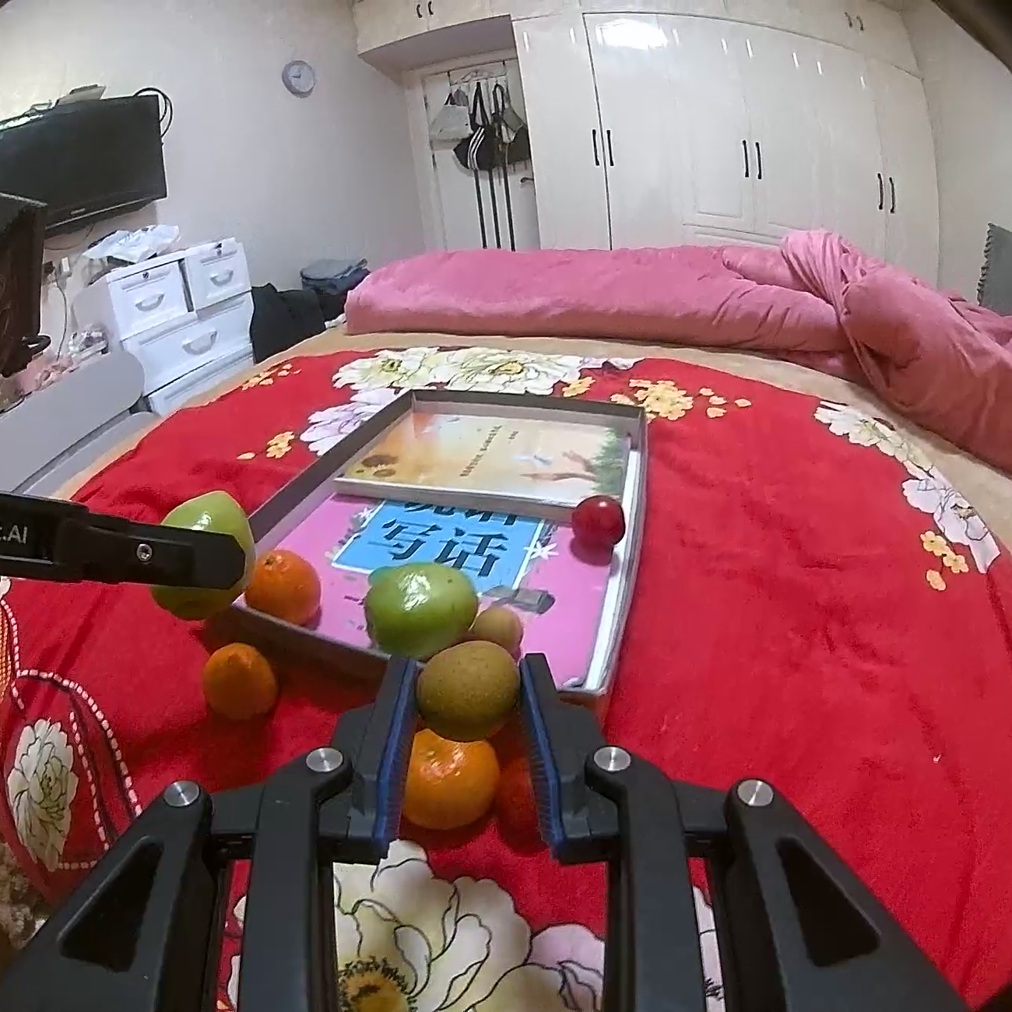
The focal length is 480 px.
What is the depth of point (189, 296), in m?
1.202
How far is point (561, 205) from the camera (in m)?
2.144
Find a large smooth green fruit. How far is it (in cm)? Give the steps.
Position in the image: (417, 609)
Edges: (364, 611), (477, 611)
Size in the image = 477 - 364 = 113 px
Actual size ≈ 5.1 cm
Depth = focal length * actual size / size in the image = 480 * 5.1 / 113 = 21.7 cm
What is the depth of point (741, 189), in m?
1.674
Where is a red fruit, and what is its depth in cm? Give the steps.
Position in the image: (599, 525)
Edges: (571, 522), (625, 522)
Size in the image = 625 - 571 = 54 px
Actual size ≈ 3.2 cm
Depth = focal length * actual size / size in the image = 480 * 3.2 / 54 = 28.4 cm
